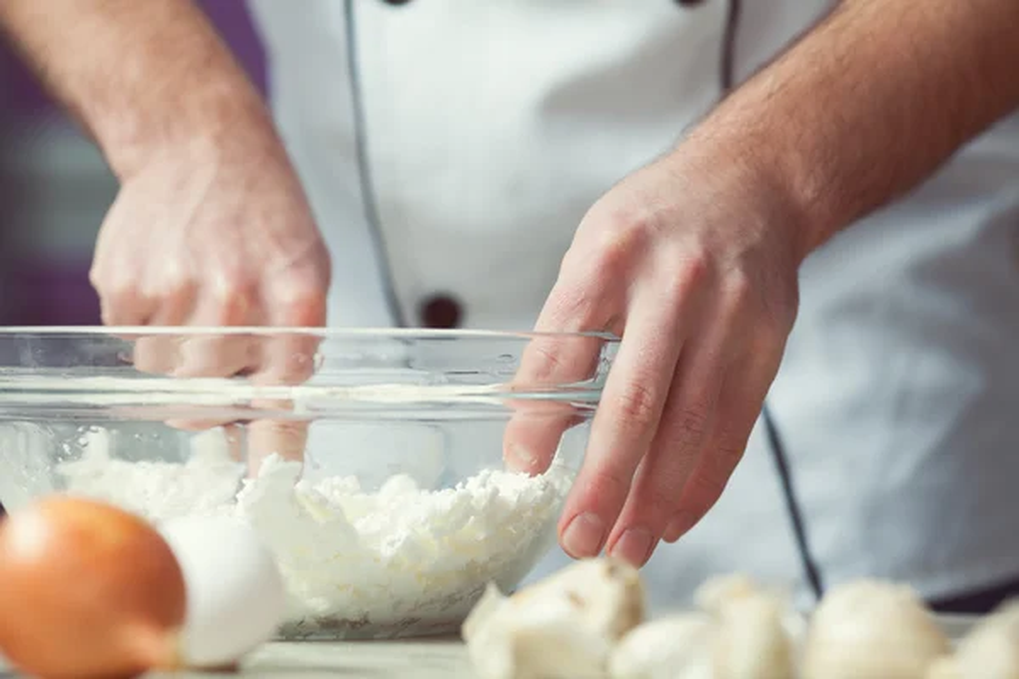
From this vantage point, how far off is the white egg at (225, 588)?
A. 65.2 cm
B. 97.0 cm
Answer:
A. 65.2 cm
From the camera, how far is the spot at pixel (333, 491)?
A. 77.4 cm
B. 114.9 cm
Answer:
A. 77.4 cm
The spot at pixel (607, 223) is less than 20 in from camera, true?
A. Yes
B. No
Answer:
B. No
